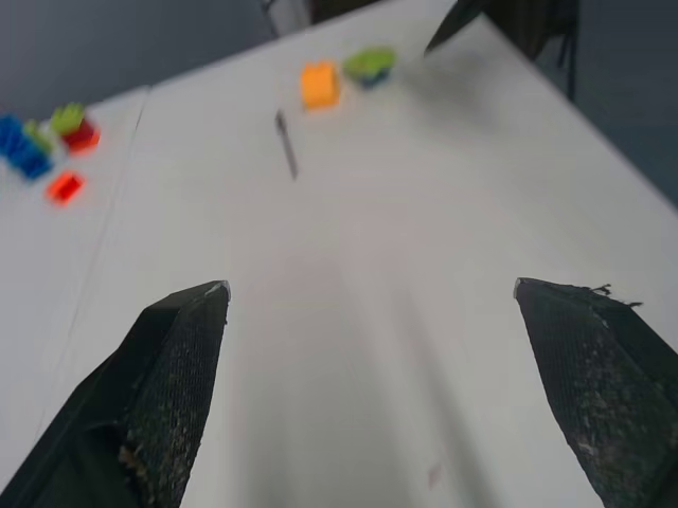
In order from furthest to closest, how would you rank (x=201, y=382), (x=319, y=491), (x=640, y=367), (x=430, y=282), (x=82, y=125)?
(x=82, y=125) → (x=430, y=282) → (x=319, y=491) → (x=201, y=382) → (x=640, y=367)

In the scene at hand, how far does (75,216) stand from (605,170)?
0.45 m

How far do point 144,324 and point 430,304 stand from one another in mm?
179

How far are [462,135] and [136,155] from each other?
0.34m

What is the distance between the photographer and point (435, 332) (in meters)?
0.22

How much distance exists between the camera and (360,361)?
0.722 ft

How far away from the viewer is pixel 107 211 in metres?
0.40

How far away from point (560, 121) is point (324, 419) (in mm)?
259

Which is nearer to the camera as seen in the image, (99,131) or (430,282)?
(430,282)

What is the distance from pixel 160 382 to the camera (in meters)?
0.07

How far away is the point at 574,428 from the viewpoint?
0.259 ft

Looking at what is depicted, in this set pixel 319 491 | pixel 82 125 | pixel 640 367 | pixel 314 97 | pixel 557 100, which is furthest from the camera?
pixel 82 125

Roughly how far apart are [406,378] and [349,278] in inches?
2.92

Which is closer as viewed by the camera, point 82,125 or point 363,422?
point 363,422

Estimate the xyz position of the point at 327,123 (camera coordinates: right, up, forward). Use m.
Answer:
(-0.009, 0.119, 0.373)

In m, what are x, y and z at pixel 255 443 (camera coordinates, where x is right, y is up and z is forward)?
(-0.041, -0.093, 0.205)

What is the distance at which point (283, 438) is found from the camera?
0.668ft

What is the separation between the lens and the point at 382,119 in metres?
0.35

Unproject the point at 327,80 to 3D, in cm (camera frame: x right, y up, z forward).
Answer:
(-0.9, 15.8, 37.5)

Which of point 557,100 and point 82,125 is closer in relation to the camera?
point 557,100

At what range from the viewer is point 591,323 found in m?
0.07

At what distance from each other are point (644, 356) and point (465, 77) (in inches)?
13.59

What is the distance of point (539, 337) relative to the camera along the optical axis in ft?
0.30
